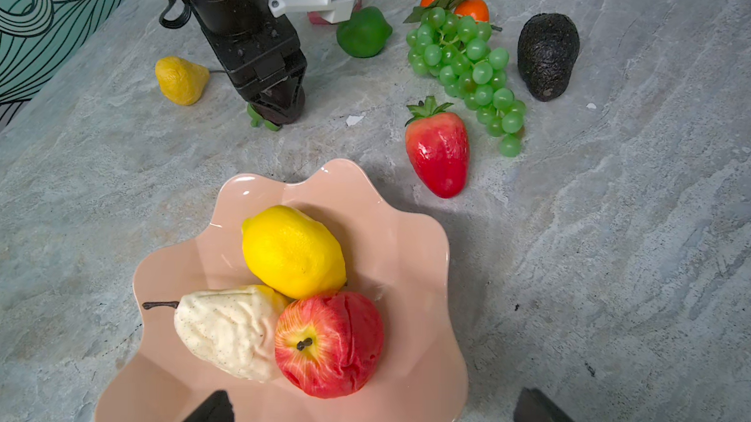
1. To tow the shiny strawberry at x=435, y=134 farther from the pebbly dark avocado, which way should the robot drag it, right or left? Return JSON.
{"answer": "left"}
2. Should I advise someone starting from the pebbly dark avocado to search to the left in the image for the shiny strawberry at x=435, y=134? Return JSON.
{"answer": "yes"}
